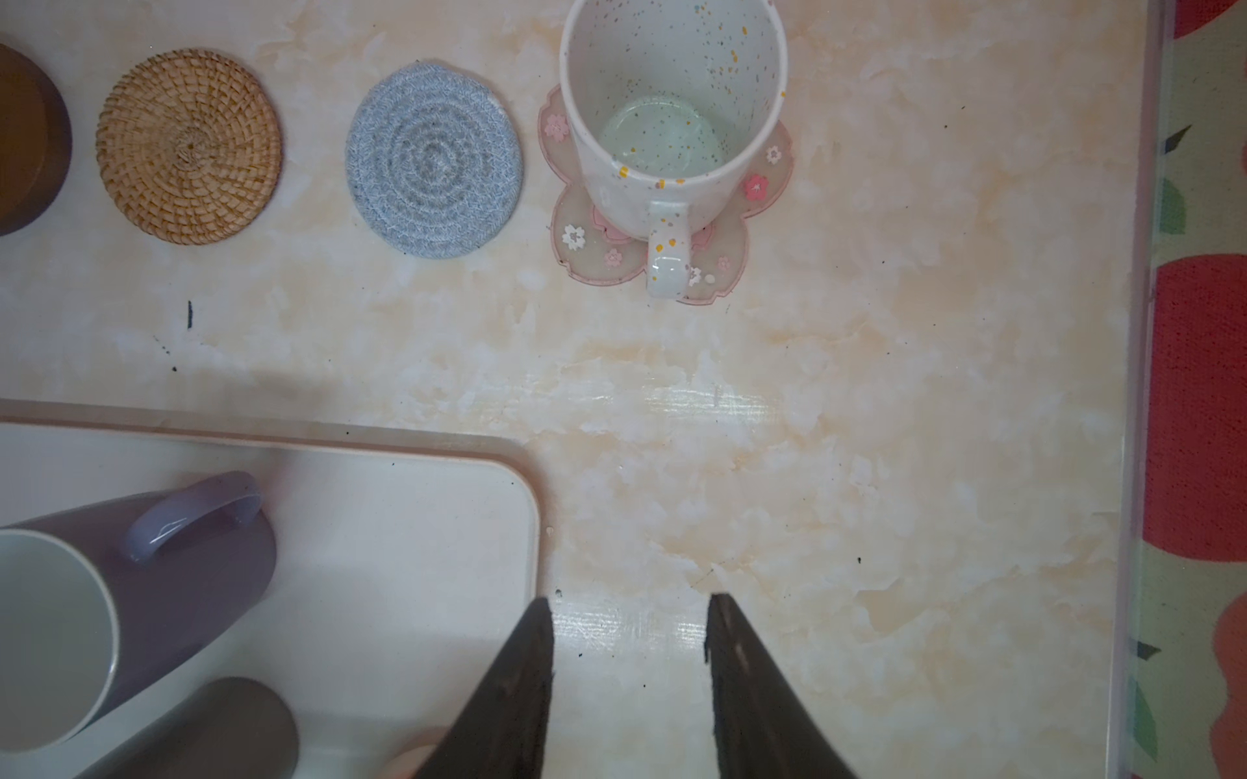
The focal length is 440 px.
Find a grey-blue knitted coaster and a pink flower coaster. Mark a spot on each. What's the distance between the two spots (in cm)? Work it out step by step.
Grey-blue knitted coaster: at (435, 169), depth ~ 26.1 cm
Pink flower coaster: at (599, 255), depth ~ 26.6 cm
Gap in the image plane ~ 10.9 cm
Depth gap = 26.6 - 26.1 = 0.5 cm
Total distance = sqrt(gap in the image plane**2 + depth gap**2) = sqrt(10.9**2 + 0.5**2) = 10.9 cm
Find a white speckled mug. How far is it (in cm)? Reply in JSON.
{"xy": [673, 74], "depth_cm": 23.6}
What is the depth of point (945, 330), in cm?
26.6
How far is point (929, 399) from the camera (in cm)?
26.6
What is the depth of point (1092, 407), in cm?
26.6
